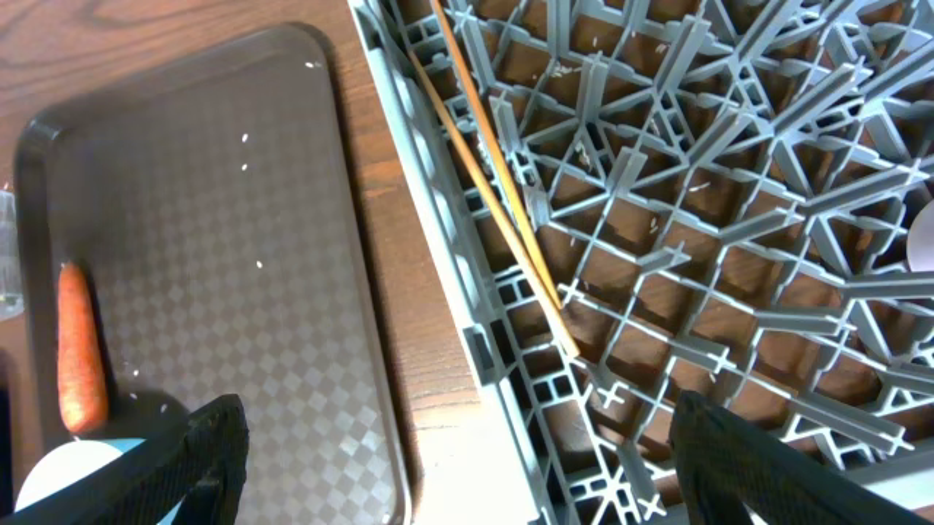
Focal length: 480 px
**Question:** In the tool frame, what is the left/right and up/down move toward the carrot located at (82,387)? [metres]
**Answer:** 0.300 meters left / 0.172 meters down.

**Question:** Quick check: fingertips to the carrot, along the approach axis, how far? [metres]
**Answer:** 0.219 meters.

